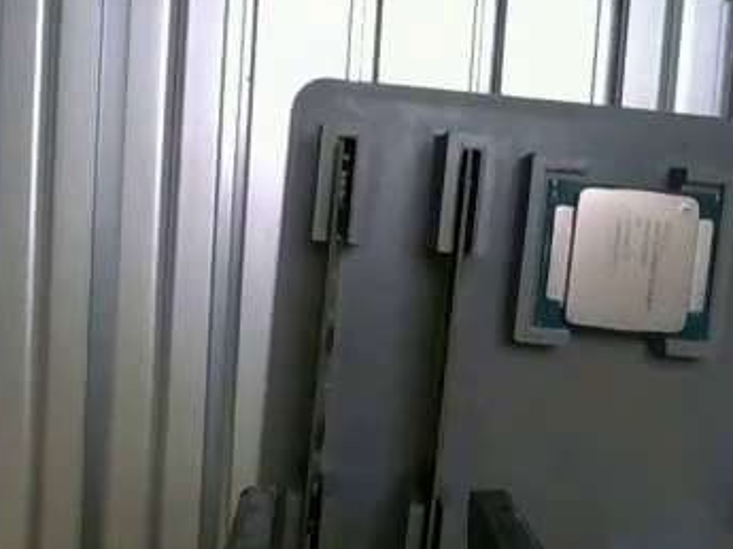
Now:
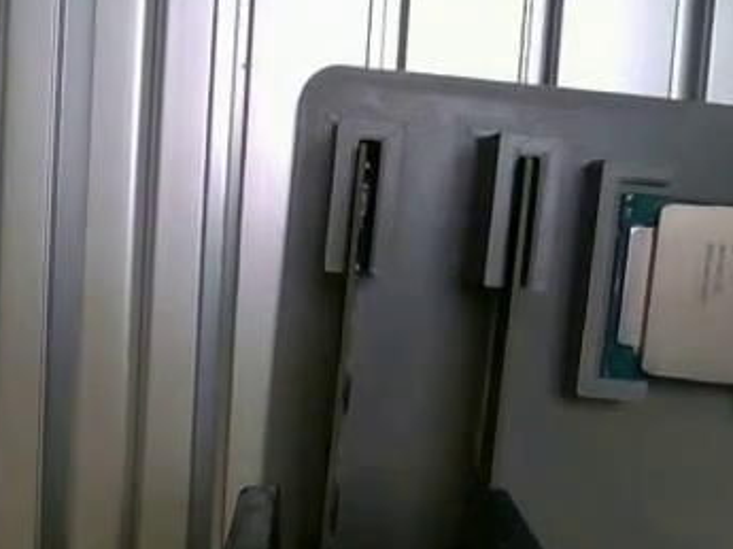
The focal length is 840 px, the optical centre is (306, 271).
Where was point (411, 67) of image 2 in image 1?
[382, 78]
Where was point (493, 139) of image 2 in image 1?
[445, 136]
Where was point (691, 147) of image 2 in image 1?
[607, 143]
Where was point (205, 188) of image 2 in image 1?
[216, 181]
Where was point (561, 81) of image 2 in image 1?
[503, 89]
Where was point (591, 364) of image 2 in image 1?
[526, 316]
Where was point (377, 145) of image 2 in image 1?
[352, 141]
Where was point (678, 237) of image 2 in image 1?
[594, 214]
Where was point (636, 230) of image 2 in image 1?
[560, 209]
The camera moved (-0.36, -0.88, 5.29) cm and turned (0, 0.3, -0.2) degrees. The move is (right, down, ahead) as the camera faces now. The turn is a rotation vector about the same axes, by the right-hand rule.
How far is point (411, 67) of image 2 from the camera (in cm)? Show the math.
Match in image 1: (382, 78)
Lens distortion: small
Corrected for the turn = (382, 78) rotated by (0, -0.3, 0.2) degrees = (378, 78)
Parallax in x = 378 - 411 = -33 px
Pixels from centre = 378 - 306 = 72 px
Depth = (focal length * move right - pixels from centre * move ahead) / parallax = (840 * (-0.36) - 72 * 5.29) / (-33) = (-302.4 - 380.88) / (-33) = -683.28 / (-33) = 20.7 cm
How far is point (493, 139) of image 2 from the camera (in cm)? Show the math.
Match in image 1: (445, 136)
Lens distortion: small
Corrected for the turn = (445, 136) rotated by (0, -0.3, 0.2) degrees = (441, 137)
Parallax in x = 441 - 493 = -52 px
Pixels from centre = 441 - 306 = 135 px
Depth = (focal length * move right - pixels from centre * move ahead) / parallax = (840 * (-0.36) - 135 * 5.29) / (-52) = (-302.4 - 714.15) / (-52) = -1016.55 / (-52) = 19.5 cm
